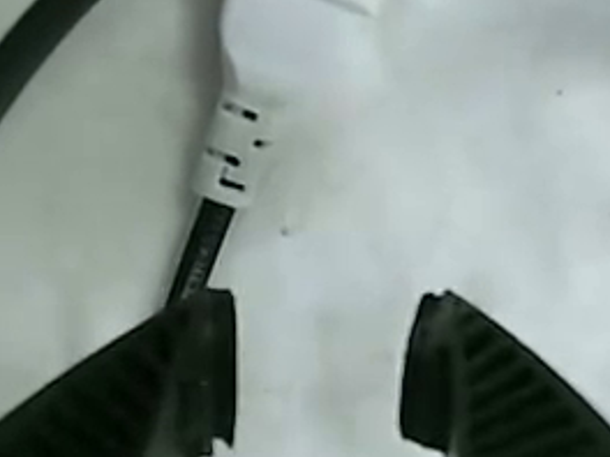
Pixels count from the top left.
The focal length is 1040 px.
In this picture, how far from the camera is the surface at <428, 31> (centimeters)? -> 15.6 centimeters.
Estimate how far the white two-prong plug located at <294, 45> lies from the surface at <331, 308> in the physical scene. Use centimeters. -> 4.2 centimeters.
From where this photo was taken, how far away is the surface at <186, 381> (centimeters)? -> 11.9 centimeters.
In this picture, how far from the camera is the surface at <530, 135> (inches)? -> 6.2 inches.
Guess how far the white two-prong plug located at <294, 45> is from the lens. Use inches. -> 5.9 inches.
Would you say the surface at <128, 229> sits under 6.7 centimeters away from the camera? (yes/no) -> No.
